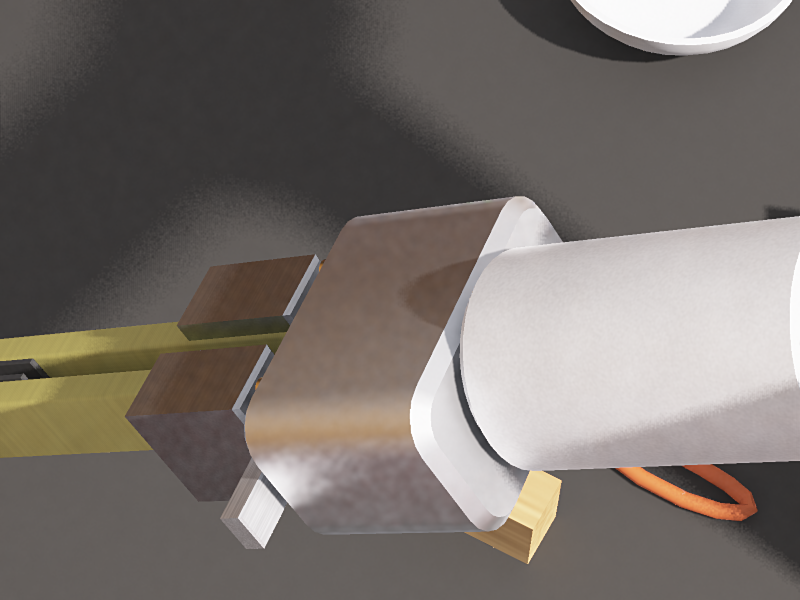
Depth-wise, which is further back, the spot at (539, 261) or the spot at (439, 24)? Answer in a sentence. That's the spot at (439, 24).
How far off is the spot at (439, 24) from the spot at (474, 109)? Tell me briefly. Looks like 1.7 inches.
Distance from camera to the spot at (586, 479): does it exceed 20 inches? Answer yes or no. yes
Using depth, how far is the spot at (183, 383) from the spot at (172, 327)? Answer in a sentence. I get 1.2 inches.
